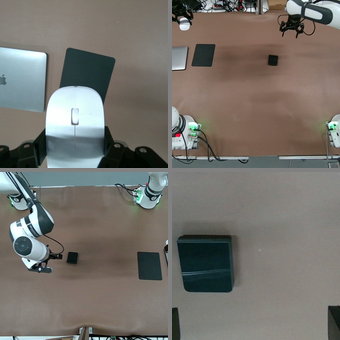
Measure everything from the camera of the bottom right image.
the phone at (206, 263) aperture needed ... 7.1 cm.
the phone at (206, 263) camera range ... 34.0 cm.
